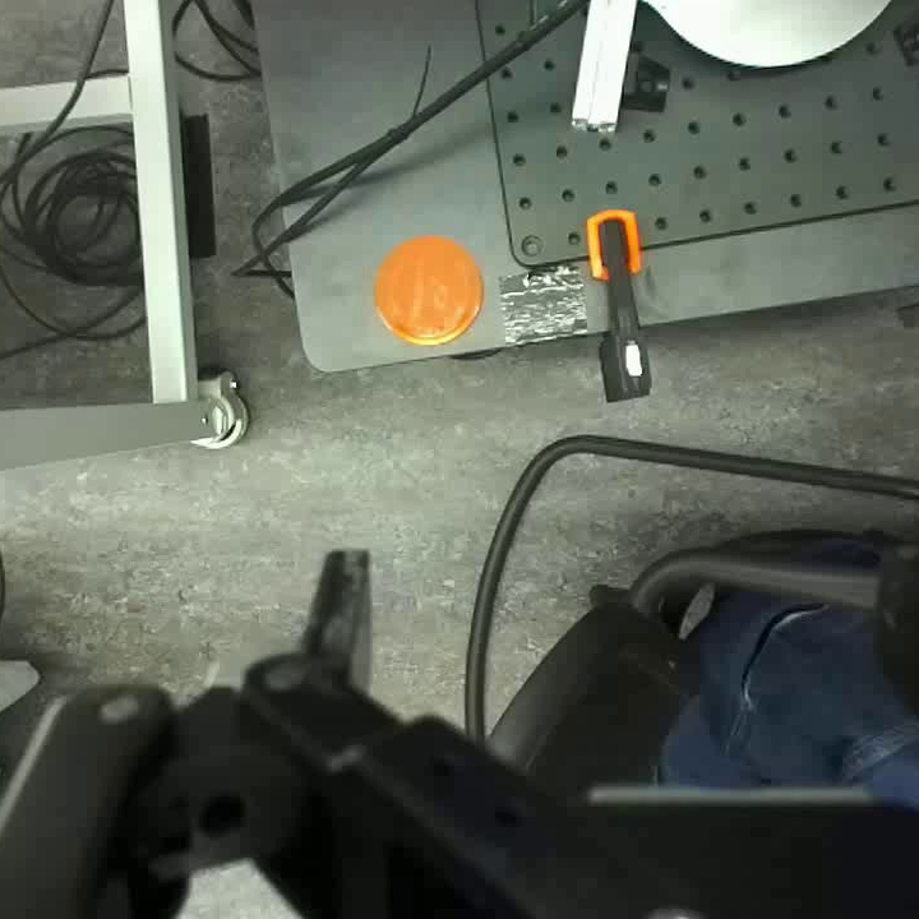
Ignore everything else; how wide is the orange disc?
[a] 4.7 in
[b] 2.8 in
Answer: b
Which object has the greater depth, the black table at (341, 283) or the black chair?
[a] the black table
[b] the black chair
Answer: a
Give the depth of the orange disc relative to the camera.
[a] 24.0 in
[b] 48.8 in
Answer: a
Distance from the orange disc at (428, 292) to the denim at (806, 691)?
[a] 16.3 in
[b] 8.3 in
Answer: a
